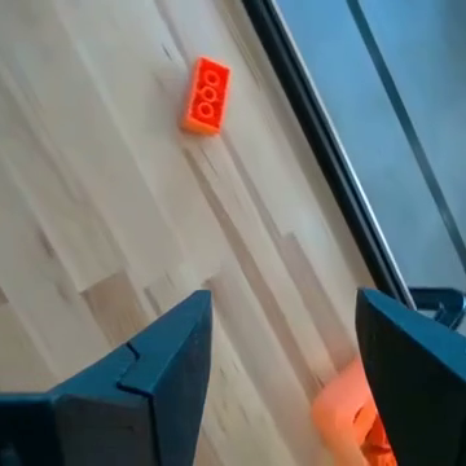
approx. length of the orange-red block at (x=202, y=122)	6.8 cm
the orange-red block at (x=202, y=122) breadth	3.3 cm
